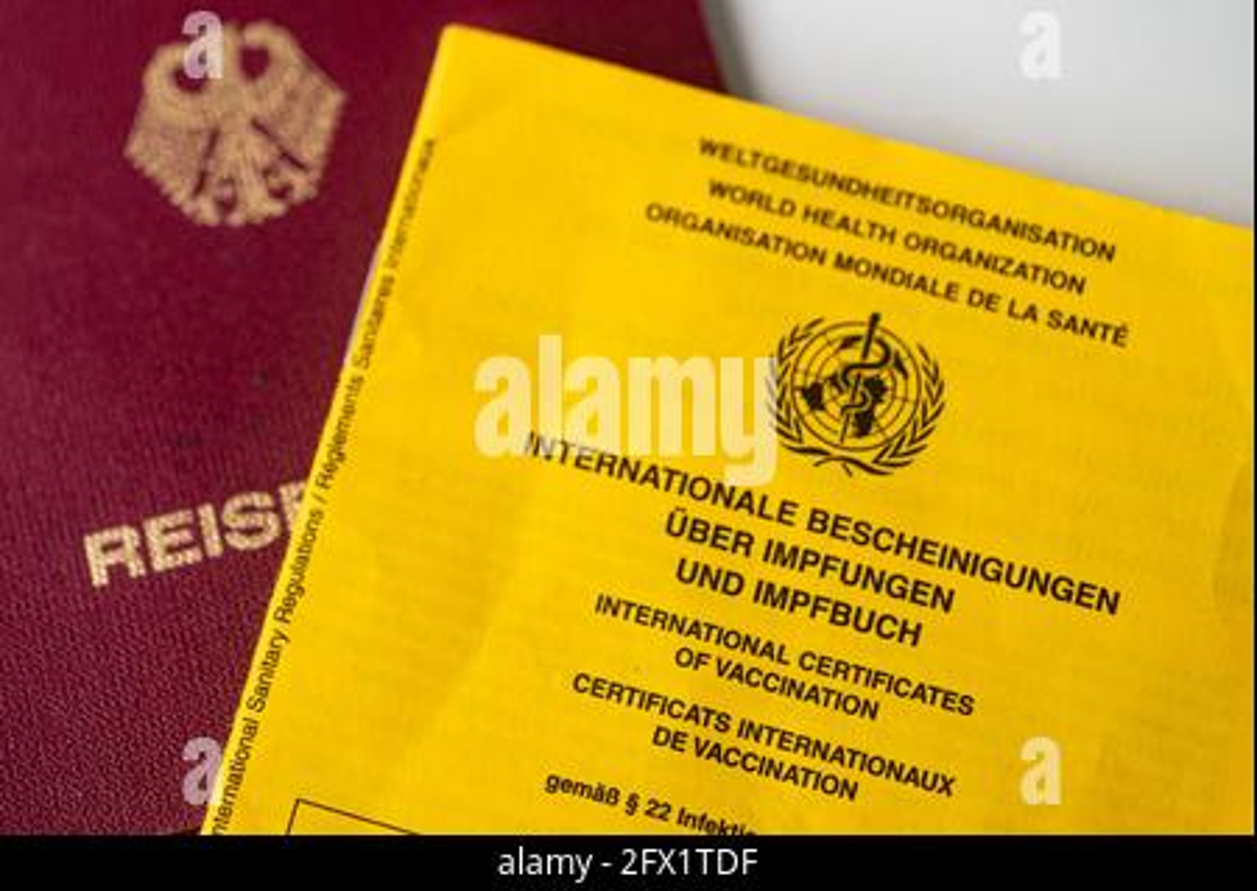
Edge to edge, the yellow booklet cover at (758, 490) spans 0.090 m.
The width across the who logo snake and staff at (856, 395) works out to 0.017 m.
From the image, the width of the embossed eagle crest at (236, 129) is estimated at 0.021 m.
